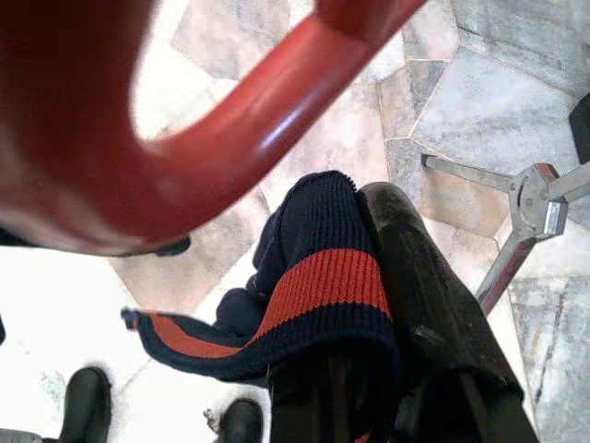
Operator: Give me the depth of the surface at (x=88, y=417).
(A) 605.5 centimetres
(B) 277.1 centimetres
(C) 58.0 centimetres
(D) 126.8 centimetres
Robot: (C)
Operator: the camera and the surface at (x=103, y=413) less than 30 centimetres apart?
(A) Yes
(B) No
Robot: (B)
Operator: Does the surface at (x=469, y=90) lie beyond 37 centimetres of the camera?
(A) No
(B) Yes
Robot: (B)
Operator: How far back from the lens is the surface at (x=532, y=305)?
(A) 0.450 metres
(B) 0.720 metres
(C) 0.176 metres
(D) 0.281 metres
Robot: (B)
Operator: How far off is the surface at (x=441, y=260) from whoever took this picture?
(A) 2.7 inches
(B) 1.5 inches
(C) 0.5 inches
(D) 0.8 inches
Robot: (A)
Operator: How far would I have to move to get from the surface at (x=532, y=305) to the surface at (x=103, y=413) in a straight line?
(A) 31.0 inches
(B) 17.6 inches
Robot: (A)
